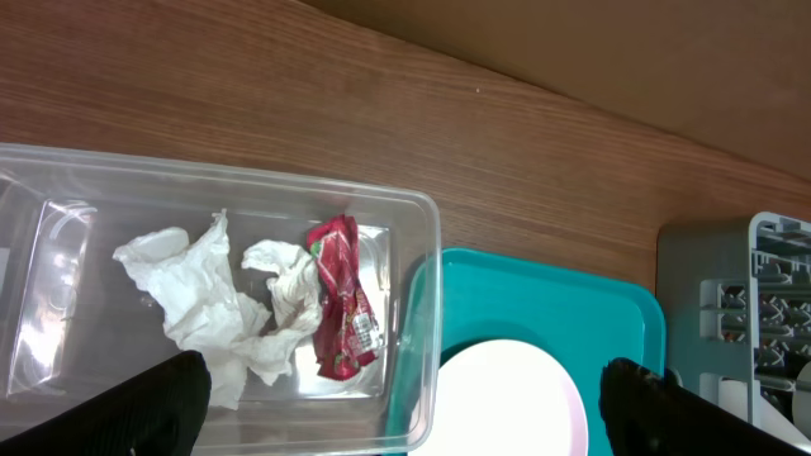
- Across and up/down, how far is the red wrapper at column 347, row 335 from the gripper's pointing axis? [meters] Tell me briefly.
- You'd move 0.050 m left and 0.159 m down.
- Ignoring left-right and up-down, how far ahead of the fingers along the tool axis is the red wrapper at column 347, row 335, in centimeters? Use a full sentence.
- Along the gripper's pointing direction, the red wrapper at column 347, row 335 lies ahead of the fingertips by 19.9 cm.
